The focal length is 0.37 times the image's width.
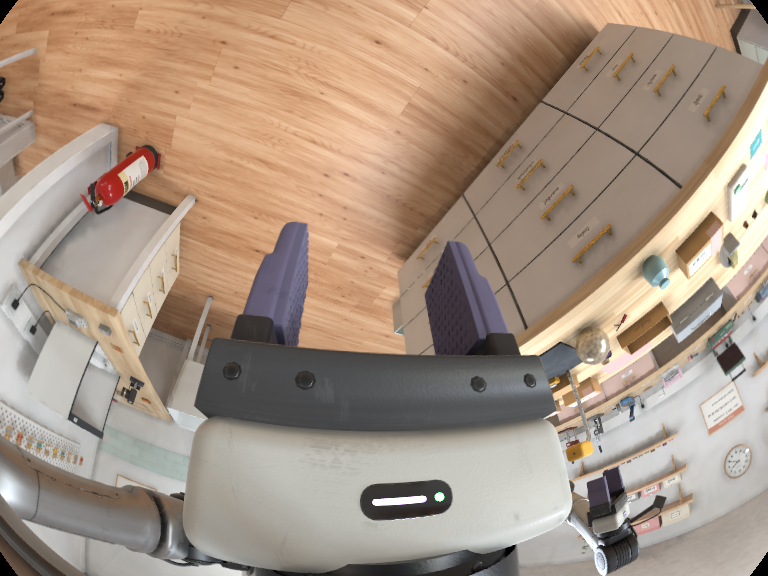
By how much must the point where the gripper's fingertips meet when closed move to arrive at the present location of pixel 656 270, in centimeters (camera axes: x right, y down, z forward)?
(59.6, -2.6, 27.3)

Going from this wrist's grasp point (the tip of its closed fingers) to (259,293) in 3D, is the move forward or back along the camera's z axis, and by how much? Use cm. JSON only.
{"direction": "back", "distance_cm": 4.9}

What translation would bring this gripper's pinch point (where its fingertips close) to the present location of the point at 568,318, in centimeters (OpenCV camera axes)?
(45.2, 8.6, 44.6)

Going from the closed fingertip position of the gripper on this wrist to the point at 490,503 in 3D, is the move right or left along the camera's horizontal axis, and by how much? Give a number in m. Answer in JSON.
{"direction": "right", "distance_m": 0.028}

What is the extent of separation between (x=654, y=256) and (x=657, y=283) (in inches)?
2.39

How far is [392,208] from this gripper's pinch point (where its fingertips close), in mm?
1272

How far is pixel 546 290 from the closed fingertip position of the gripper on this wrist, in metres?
0.694

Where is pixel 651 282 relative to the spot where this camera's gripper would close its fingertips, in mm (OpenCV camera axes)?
(598, 0, 291)

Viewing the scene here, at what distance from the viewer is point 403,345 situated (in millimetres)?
2283

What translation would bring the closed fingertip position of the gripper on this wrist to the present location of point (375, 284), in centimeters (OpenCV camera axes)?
(-4.7, -1.0, 160.4)

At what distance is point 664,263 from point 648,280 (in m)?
0.057

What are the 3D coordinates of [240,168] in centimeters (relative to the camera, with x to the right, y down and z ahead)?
(-67.2, -56.0, 111.6)

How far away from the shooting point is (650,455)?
1.418 m

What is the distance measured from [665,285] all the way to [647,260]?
7.2 cm

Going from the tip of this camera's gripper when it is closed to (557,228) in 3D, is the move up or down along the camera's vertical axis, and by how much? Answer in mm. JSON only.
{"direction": "up", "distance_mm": 157}

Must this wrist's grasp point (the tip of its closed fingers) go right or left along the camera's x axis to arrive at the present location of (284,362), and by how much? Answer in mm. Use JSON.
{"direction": "left", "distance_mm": 18}

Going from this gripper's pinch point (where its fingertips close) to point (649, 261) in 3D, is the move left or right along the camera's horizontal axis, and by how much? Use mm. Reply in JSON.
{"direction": "right", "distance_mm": 594}

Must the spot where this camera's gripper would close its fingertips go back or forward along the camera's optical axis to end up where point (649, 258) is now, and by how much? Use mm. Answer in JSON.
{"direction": "forward", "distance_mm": 296}

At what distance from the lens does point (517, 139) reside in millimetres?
931

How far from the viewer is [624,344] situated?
2.139 feet
